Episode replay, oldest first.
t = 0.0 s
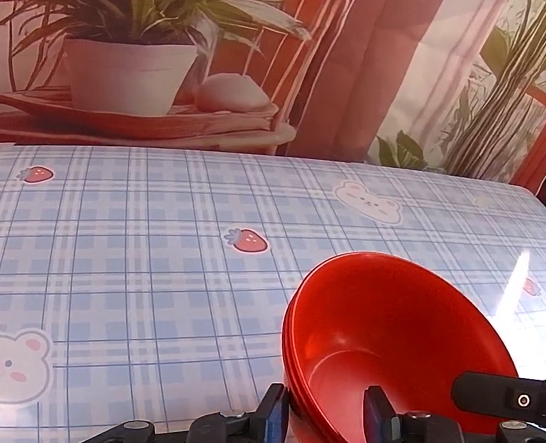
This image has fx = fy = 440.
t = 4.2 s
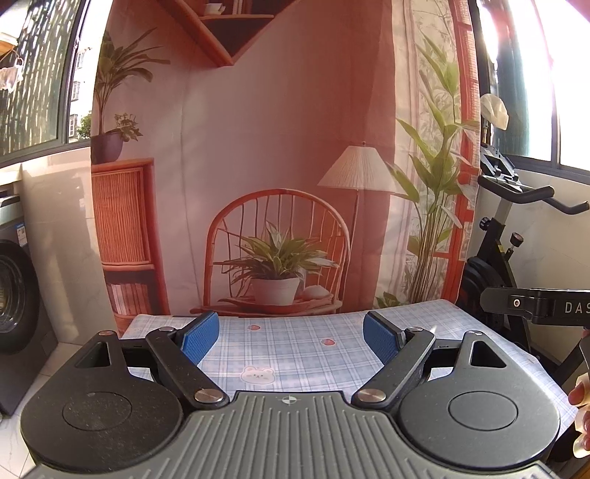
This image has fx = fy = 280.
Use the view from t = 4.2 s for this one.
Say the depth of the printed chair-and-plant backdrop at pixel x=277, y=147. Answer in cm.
66.9
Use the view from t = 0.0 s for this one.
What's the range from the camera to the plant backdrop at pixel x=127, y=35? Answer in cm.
40.1
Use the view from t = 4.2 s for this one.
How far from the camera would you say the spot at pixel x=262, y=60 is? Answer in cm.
58.6
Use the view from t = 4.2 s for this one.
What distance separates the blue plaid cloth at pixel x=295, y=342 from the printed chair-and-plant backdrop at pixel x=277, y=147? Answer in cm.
47.8
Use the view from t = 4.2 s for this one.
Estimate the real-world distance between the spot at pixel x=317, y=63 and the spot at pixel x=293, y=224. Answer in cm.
44.9
